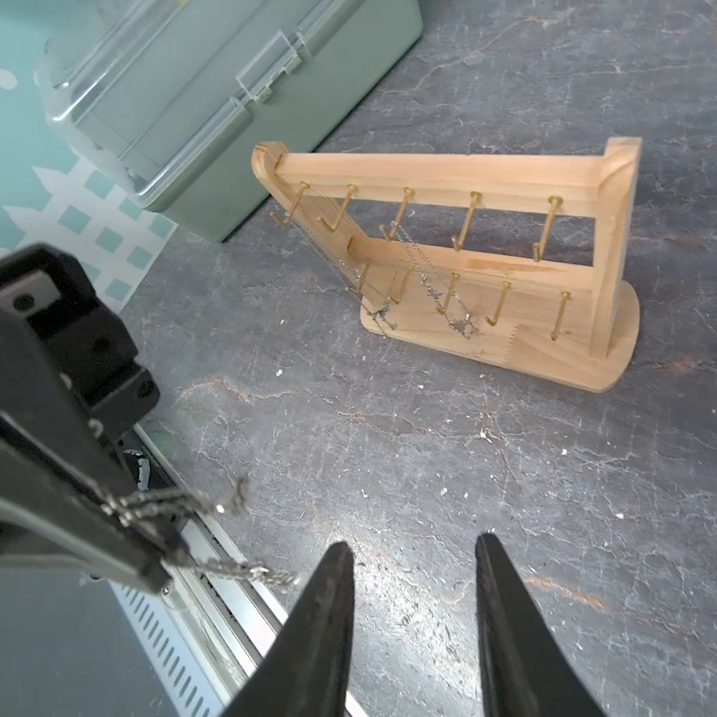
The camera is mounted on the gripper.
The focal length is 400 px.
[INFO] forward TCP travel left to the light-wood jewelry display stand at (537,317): 25.7 centimetres
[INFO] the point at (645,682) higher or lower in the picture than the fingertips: lower
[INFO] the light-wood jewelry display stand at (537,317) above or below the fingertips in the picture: above
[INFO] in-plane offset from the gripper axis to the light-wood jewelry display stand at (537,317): 10.6 centimetres to the right; 4.5 centimetres down
